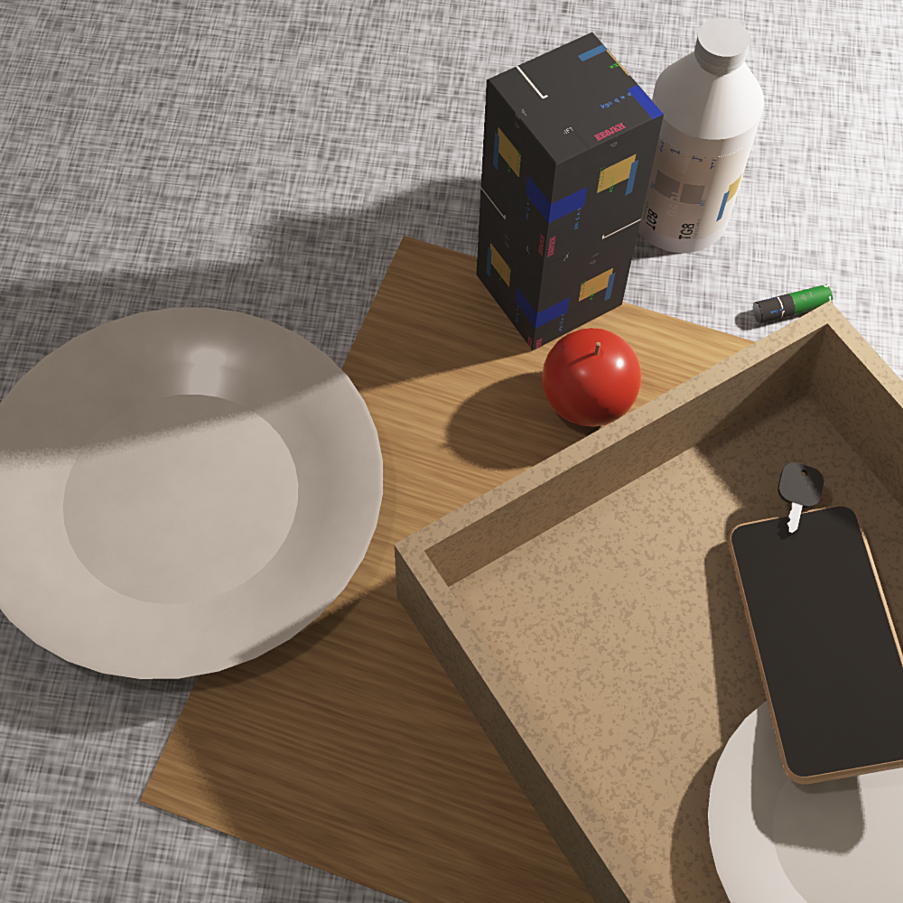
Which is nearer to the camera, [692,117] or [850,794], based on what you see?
[850,794]

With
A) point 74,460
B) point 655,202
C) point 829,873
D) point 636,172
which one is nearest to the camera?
point 829,873

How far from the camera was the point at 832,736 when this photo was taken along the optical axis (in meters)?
0.74

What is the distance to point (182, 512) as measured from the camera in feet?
2.71

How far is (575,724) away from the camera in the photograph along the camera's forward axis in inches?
30.35

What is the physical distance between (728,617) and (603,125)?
28.8cm

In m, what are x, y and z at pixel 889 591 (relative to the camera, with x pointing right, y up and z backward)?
(0.256, -0.082, -0.811)

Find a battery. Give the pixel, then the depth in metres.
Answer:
(791, 303), 0.894 metres

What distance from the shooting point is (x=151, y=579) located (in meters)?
0.81

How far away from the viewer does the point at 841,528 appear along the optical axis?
79.9cm

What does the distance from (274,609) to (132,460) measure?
0.14 m

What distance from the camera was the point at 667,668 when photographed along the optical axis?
30.99 inches

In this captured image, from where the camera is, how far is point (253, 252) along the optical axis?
0.92 m

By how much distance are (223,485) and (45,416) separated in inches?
4.63

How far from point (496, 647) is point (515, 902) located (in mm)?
140

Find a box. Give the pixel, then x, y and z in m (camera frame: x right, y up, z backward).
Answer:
[563, 187], at (0.060, 0.142, -0.748)

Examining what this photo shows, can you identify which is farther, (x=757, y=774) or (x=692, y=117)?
(x=692, y=117)

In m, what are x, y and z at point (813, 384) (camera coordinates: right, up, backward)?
(0.224, 0.042, -0.859)

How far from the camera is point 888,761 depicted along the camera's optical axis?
28.51 inches
